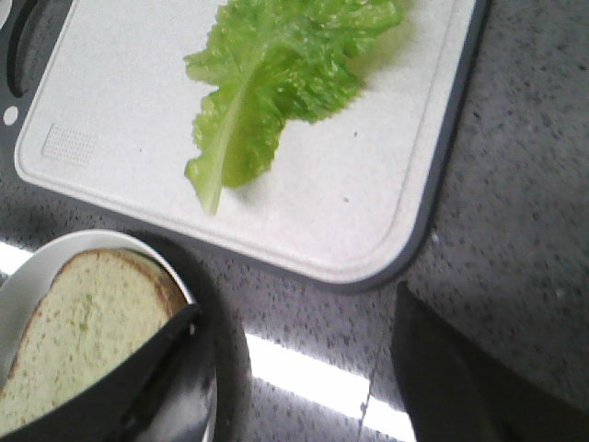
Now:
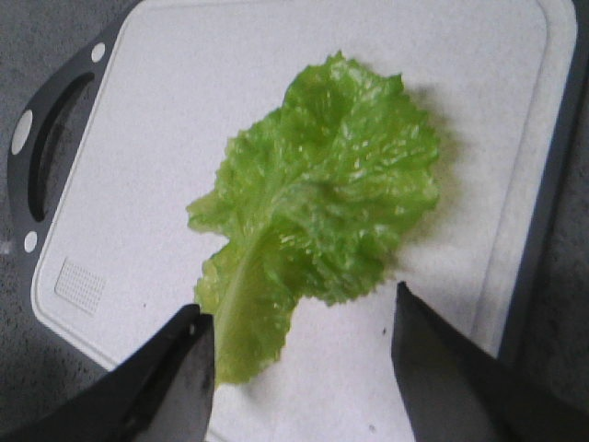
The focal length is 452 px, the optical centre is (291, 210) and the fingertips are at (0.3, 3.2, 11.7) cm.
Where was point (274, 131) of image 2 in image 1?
out of view
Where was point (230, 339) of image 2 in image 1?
[230, 151]
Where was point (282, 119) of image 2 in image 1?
out of view
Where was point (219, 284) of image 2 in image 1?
[216, 117]
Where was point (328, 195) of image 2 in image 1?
[316, 27]
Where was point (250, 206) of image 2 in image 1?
[243, 54]
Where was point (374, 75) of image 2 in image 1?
out of view
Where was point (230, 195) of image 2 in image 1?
[223, 48]
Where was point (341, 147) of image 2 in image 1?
out of view
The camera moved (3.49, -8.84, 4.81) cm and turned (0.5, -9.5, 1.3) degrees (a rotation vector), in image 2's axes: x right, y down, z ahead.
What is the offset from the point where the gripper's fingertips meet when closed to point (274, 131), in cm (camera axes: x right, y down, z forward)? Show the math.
Same point in image 1: out of view, so can't triangulate
Depth by eye: about 23.2 cm
Right of the camera = (x - centre x) * depth / focal length = (274 - 291) * 23.2 / 452 = -0.9 cm
Down from the camera = (y - centre y) * depth / focal length = (131 - 210) * 23.2 / 452 = -4.1 cm
From the fingertips = (right, down, depth) - fingertips = (-0.9, -4.1, 23.2) - (0.3, 3.2, 11.7) = (-1.2, -7.3, 11.5) cm
If I closed now, would that point be between the fingertips? no
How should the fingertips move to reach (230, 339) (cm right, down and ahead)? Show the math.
Same point in image 1: (230, 151)
Lens distortion: small
Without the rotation = (230, 151) rotated by (-0.5, 9.5, -1.3) degrees = (304, 156)
Shift in y = 156 - 339 = -183 px
Pixels from centre = 156 - 210 = -54 px
Depth = (focal length * move down - pixels from centre * move ahead) / shift = (452 * (-8.84) - (-54) * 4.81) / (-183) = (-3995.68 - (-259.74)) / (-183) = -3735.94 / (-183) = 20.4 cm
Right of the camera = (x - centre x) * depth / focal length = (230 - 291) * 20.4 / 452 = -2.8 cm
Down from the camera = (y - centre y) * depth / focal length = (339 - 210) * 20.4 / 452 = 5.8 cm
From the fingertips = (right, down, depth) - fingertips = (-2.8, 5.8, 20.4) - (0.3, 3.2, 11.7) = (-3.1, 2.6, 8.7) cm
If I closed now, would that point be between the fingertips? no
